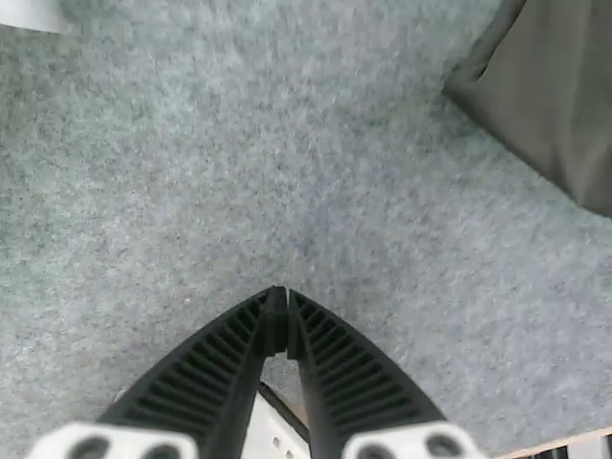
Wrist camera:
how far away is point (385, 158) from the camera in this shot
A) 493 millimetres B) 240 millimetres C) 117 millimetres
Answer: B)
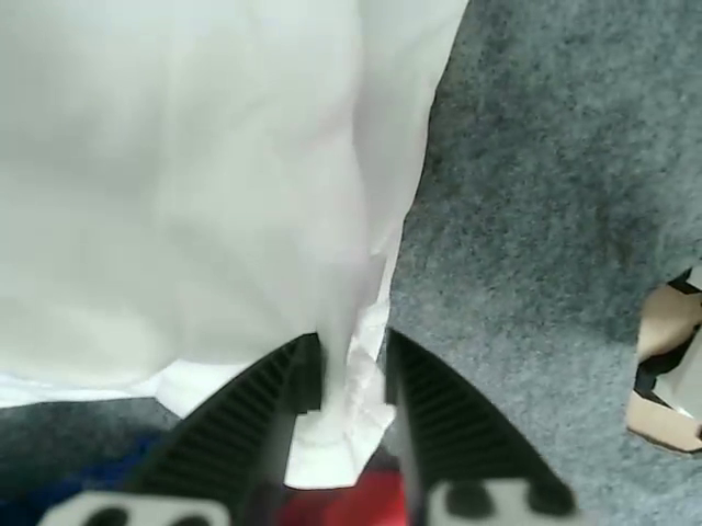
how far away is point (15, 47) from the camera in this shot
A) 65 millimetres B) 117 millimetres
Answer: B)
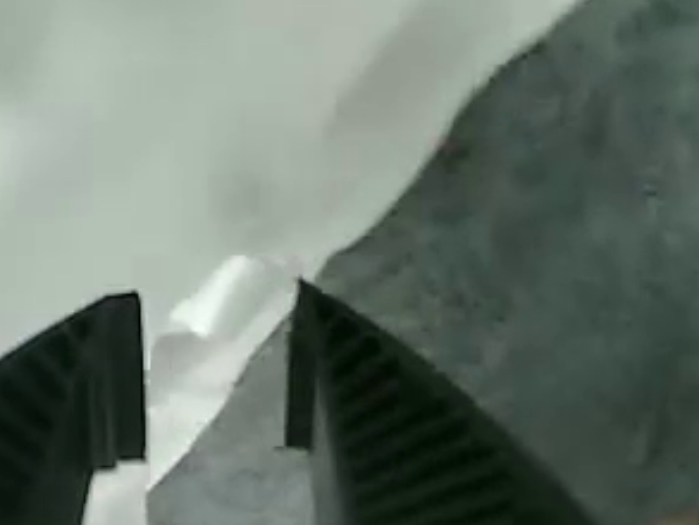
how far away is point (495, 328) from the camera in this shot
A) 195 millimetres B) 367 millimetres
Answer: A)
